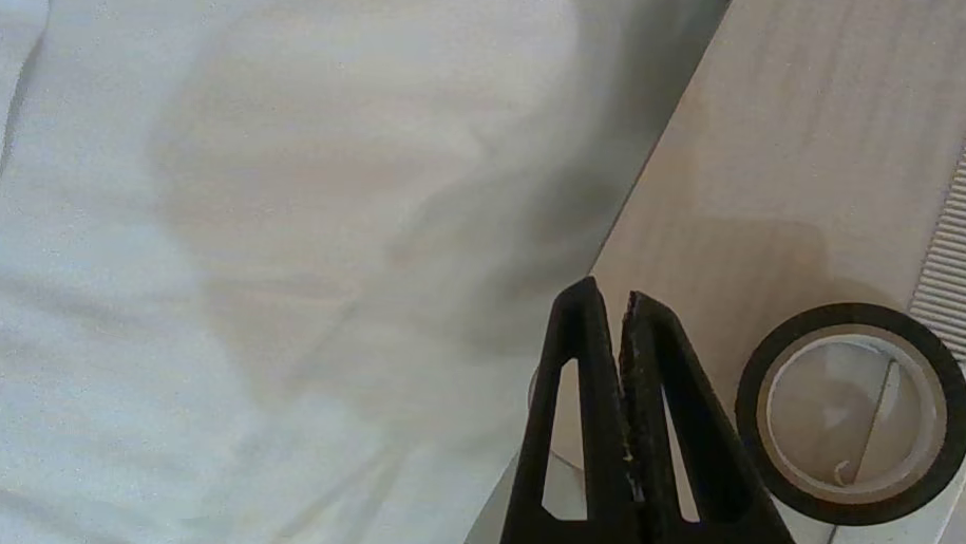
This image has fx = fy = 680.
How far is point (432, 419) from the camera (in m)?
0.251
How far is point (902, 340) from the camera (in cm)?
17.5
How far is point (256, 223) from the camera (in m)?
0.174
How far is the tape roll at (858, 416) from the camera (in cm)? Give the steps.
Real size ≈ 5.7 cm
Edges: (803, 313), (909, 513)
Apparent size = √((909 - 803)² + (513 - 313)²) = 226 px
Depth = focal length · real size / apparent size = 680 · 5.7 / 226 = 17.2 cm
